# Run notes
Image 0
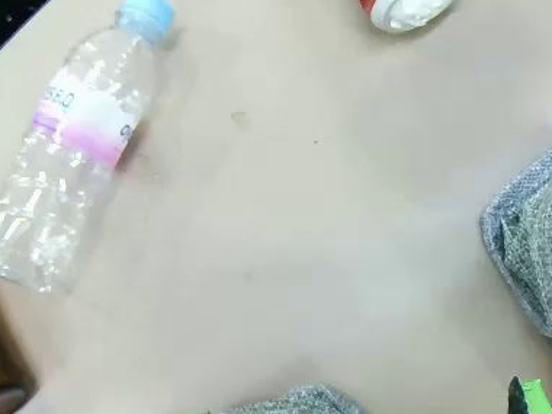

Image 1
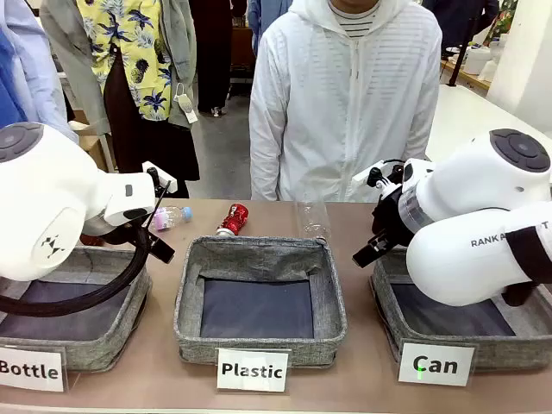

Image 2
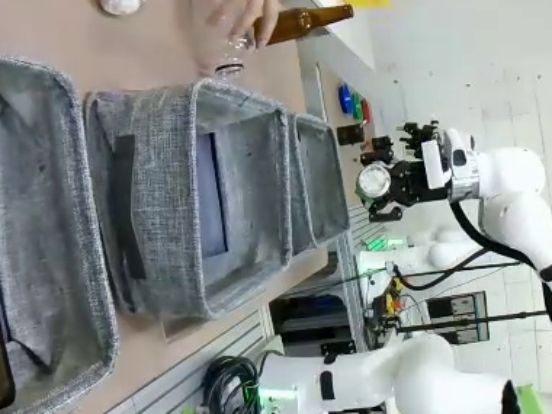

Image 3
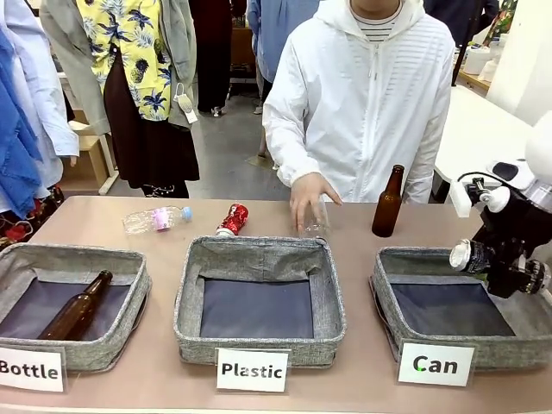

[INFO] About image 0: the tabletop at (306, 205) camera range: 0.26 metres.
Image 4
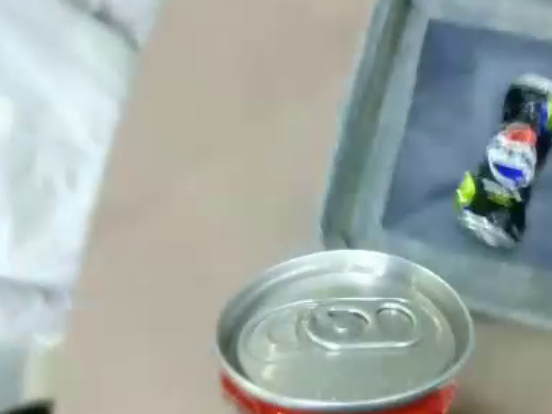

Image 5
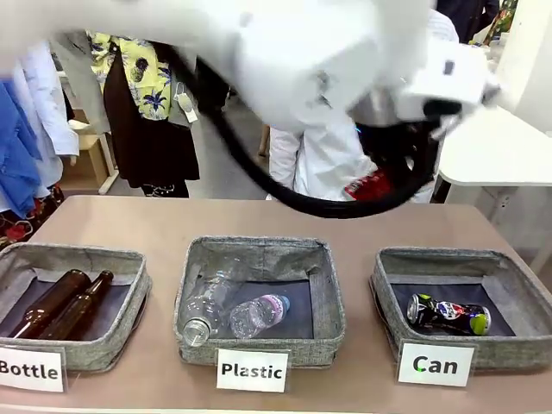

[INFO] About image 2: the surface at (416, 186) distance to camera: 0.87 metres.
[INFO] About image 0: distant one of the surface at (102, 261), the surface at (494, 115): The surface at (102, 261).
